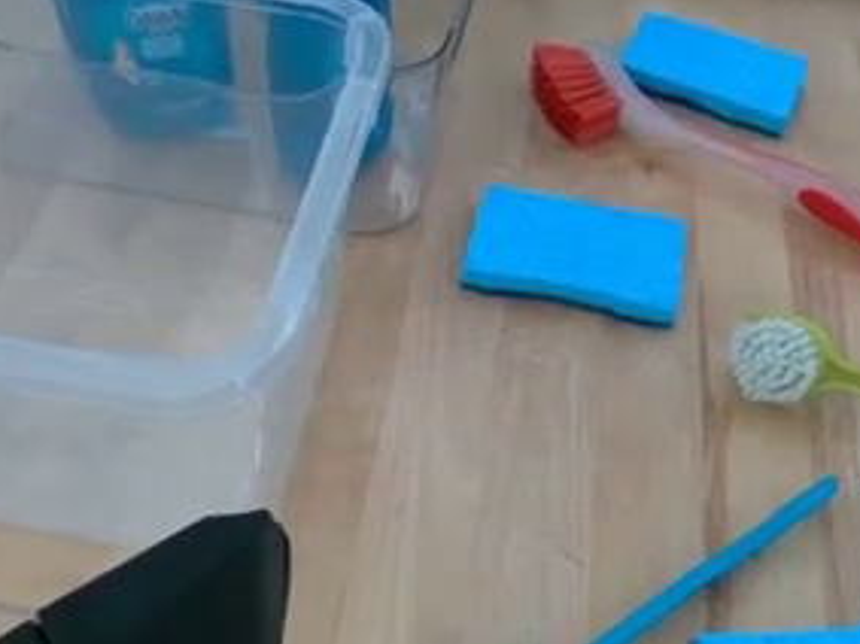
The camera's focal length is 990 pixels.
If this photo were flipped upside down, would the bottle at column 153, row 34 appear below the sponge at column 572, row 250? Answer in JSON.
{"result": "yes"}
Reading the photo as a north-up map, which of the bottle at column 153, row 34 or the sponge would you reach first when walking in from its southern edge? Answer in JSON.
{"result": "the sponge"}
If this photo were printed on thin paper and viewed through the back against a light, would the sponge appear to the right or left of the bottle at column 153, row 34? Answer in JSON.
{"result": "left"}
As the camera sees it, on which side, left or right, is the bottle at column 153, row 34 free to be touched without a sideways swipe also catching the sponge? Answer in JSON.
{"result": "left"}
